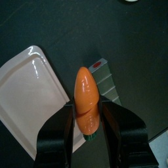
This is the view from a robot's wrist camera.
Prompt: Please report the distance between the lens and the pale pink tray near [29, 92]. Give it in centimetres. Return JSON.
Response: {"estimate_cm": 21.2}

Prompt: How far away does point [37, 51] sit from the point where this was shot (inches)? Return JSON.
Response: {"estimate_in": 7.6}

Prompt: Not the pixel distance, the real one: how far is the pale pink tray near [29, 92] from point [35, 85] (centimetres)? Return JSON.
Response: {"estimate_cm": 1.8}

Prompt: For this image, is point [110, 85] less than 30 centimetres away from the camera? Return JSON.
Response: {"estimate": true}

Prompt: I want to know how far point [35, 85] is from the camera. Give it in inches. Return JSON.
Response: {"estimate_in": 8.3}

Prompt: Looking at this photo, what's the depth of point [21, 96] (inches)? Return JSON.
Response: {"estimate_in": 8.4}

